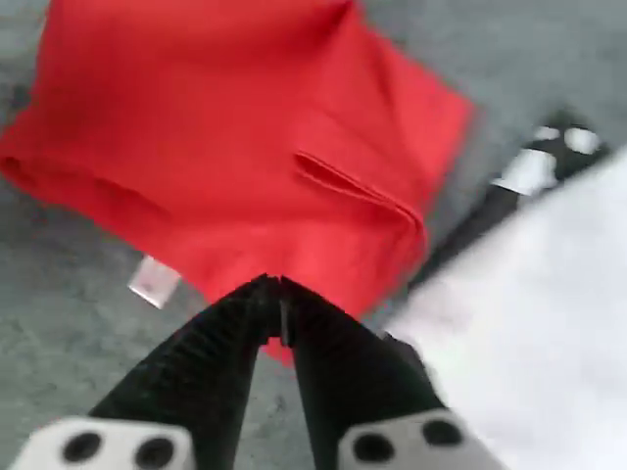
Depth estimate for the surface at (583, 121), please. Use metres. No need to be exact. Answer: 0.21 m
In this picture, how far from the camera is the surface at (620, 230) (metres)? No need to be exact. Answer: 0.20 m
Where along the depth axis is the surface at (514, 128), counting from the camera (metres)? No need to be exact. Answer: 0.21 m
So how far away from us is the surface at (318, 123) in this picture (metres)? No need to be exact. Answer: 0.19 m
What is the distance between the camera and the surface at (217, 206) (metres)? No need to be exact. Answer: 0.19 m
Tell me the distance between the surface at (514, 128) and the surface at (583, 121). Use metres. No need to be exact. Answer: 0.04 m
